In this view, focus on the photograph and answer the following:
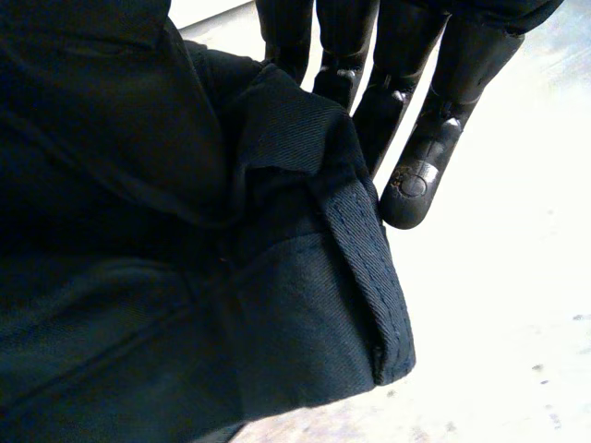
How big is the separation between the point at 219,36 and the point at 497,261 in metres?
0.822

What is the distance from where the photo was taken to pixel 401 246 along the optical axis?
70.8cm

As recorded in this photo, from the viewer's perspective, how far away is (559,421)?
1.954ft

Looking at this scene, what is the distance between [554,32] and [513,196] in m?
0.502

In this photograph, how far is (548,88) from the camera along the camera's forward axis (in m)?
0.852

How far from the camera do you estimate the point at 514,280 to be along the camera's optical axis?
2.245 ft

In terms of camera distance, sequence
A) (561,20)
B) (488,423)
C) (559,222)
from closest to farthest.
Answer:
1. (488,423)
2. (559,222)
3. (561,20)

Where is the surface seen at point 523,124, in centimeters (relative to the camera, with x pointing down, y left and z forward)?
(-21.4, -52.3, 81.7)

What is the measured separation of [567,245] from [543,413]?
1.046ft

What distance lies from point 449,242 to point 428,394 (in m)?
0.282

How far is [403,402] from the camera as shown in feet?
1.986

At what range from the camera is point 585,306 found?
66.5 cm

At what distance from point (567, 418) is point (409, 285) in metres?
0.324

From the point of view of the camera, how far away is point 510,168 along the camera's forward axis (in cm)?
77.5

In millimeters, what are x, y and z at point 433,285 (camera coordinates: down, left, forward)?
(126, -265, 680)

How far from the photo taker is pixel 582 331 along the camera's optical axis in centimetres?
64.9

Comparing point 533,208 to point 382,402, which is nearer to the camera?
point 382,402

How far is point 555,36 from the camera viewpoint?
0.911 meters

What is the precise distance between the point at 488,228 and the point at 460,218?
5.9cm

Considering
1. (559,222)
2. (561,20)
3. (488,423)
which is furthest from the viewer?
(561,20)

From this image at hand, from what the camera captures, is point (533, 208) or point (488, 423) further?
point (533, 208)

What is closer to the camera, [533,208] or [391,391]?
[391,391]

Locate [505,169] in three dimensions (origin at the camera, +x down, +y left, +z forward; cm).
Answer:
(-10.6, -45.8, 77.6)
